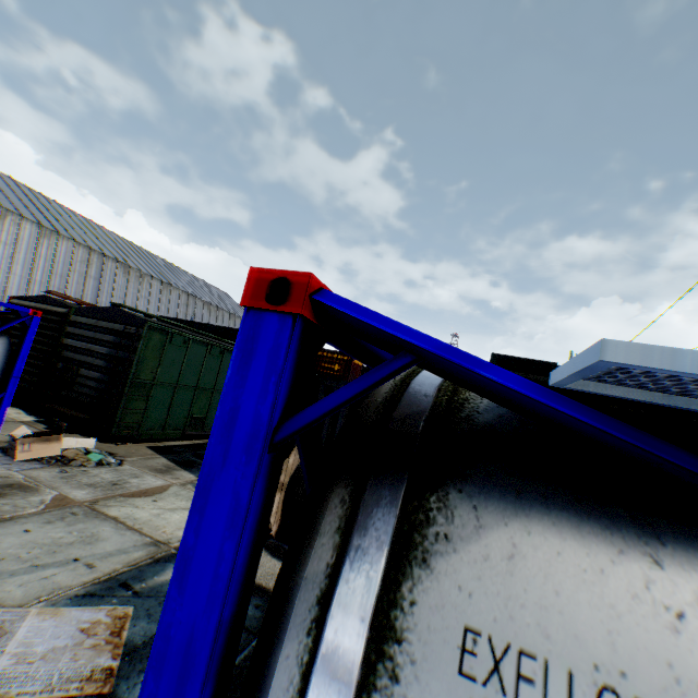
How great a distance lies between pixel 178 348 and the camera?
10953 mm

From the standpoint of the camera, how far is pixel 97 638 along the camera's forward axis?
3.25 metres

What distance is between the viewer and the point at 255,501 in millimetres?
988

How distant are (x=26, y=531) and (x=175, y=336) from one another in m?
6.76

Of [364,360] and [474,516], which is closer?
[474,516]

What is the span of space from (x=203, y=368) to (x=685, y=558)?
12.6 metres

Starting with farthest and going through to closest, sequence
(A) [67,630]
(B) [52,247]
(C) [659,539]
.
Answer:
(B) [52,247]
(A) [67,630]
(C) [659,539]

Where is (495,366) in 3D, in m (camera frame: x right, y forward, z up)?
(0.43, 1.02, -0.05)

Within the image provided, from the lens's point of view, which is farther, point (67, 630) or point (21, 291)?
point (21, 291)

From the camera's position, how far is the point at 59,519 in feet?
16.9

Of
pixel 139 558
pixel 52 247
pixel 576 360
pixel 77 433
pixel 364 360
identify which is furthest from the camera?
pixel 52 247

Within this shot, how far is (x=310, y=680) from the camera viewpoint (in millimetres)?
894

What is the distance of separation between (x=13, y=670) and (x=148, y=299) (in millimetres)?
44191

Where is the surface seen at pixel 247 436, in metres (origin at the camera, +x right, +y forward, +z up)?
(-0.30, 1.01, -0.25)

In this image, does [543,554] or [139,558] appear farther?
[139,558]

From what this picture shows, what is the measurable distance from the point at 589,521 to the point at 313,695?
0.85 m

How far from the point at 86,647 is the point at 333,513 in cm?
377

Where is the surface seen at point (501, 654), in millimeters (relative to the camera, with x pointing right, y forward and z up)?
(359, 823, -722)

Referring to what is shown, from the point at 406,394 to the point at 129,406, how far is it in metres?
10.5

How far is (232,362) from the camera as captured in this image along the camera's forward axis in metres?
1.08

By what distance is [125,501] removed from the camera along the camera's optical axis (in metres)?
6.26

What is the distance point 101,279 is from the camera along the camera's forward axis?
1401 inches

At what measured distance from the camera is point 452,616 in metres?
0.88
